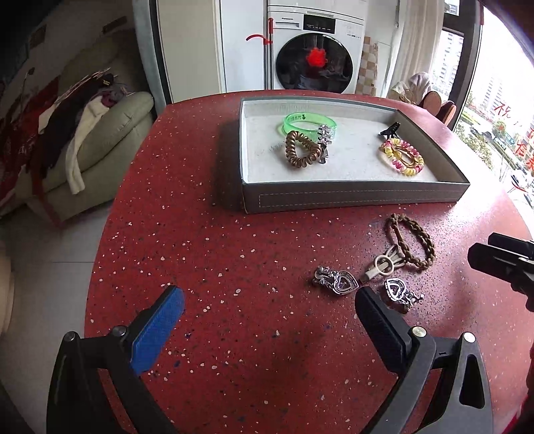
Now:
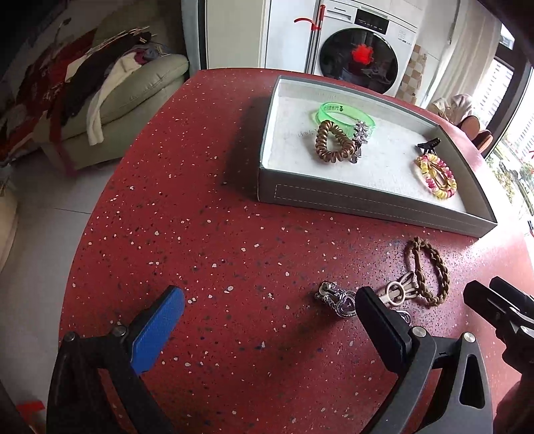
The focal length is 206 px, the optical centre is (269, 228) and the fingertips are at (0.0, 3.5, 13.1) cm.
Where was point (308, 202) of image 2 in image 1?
[289, 205]
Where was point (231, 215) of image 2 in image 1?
[225, 230]
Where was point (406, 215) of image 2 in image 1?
[379, 197]
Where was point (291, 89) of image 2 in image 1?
[256, 108]
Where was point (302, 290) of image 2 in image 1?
[300, 279]
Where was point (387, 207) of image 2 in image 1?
[361, 194]
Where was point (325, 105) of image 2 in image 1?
[288, 117]
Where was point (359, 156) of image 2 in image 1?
[327, 156]
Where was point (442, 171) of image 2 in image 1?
[407, 151]
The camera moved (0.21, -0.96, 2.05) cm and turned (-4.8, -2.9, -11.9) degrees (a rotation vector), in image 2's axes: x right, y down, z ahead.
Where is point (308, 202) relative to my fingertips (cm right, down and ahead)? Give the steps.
Same point in image 1: (289, 205)
Lens distortion: small
Corrected for the turn = (289, 205) rotated by (4.8, 2.9, 11.9) degrees = (306, 193)
Parallax in y = 193 - 202 = -9 px, too small to triangulate
Depth ≈ 14.8 cm
Right of the camera = (x - centre x) · depth / focal length = (308 - 269) · 14.8 / 206 = 2.8 cm
Down from the camera = (y - centre y) · depth / focal length = (202 - 228) · 14.8 / 206 = -1.9 cm
From the fingertips = (right, down, depth) - fingertips = (2.8, -1.9, 14.8) - (0.0, 3.5, 13.1) = (2.8, -5.4, 1.7) cm
Would closing now pinch that exact spot? no
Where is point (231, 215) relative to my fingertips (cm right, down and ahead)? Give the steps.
Same point in image 1: (225, 230)
Lens distortion: small
Corrected for the turn = (225, 230) rotated by (4.8, 2.9, 11.9) degrees = (238, 205)
Parallax in y = 205 - 215 = -10 px
Pixels from centre = 205 - 228 = -23 px
Depth = (focal length · move down - pixels from centre · move ahead) / parallax = (206 · (-0.96) - (-23) · 2.05) / (-10) = (-197.76 - (-47.15)) / (-10) = -150.61 / (-10) = 15.1 cm
Right of the camera = (x - centre x) · depth / focal length = (231 - 269) · 15.1 / 206 = -2.8 cm
Down from the camera = (y - centre y) · depth / focal length = (215 - 228) · 15.1 / 206 = -1.0 cm
From the fingertips = (right, down, depth) - fingertips = (-2.8, -1.0, 15.1) - (0.0, 3.5, 13.1) = (-2.8, -4.5, 2.0) cm
Would closing now pinch that exact spot? no
